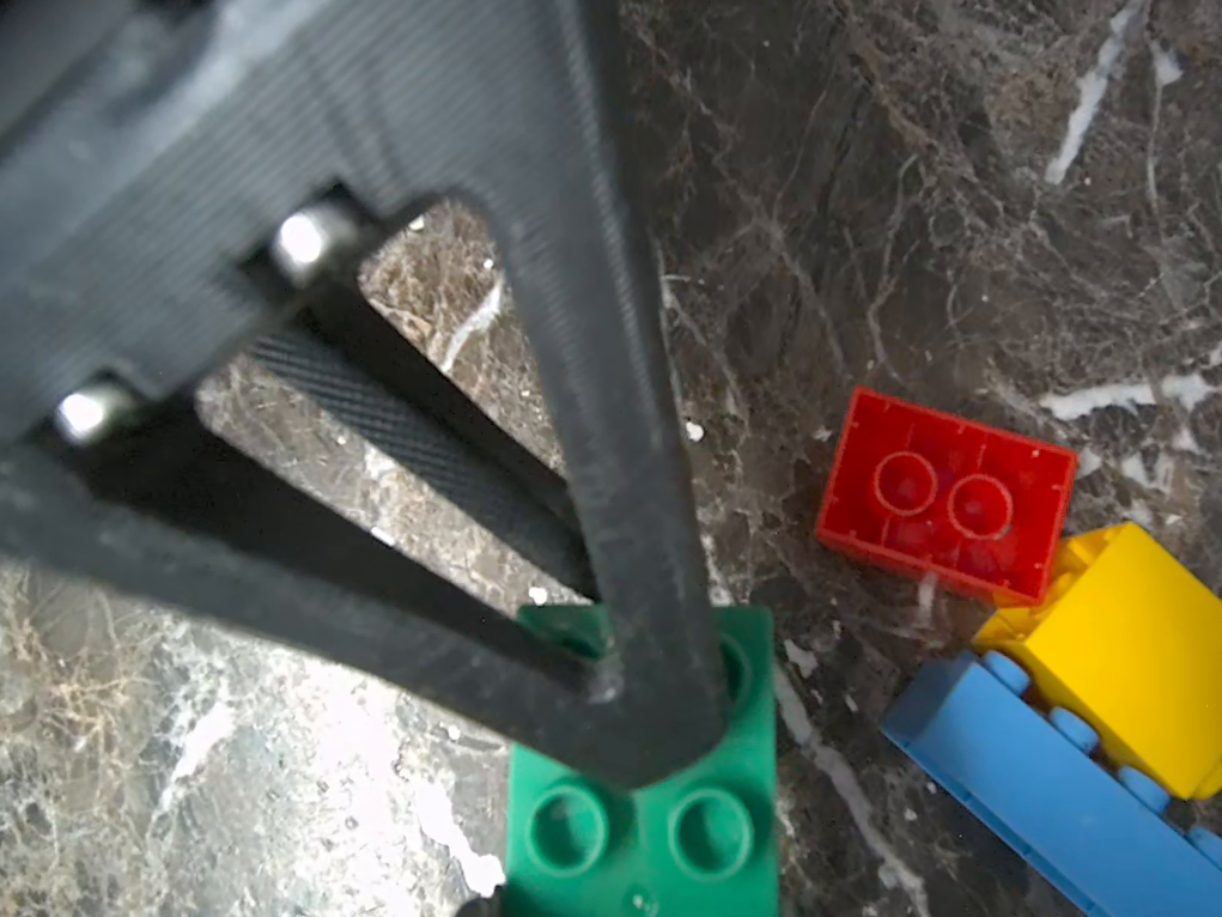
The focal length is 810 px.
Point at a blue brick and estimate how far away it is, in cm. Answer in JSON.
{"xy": [1144, 874], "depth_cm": 14.8}
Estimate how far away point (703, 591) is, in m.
0.077
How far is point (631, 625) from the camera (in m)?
0.077
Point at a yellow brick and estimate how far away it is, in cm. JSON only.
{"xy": [1136, 650], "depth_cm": 15.4}
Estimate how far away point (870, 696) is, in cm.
18.6
